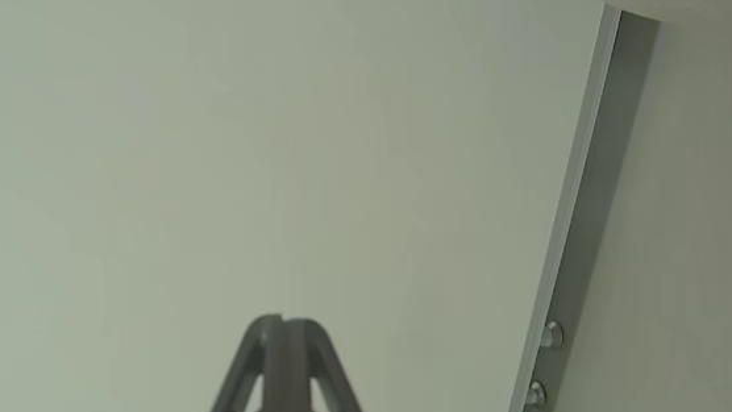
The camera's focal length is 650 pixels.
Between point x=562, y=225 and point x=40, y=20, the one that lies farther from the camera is point x=562, y=225.
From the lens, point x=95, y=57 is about 0.626 meters away.
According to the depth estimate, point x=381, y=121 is 0.704 meters from the camera.
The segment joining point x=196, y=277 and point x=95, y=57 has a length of 0.249 meters.
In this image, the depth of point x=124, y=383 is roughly 0.730 meters.
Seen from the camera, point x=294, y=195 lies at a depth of 0.709 meters.
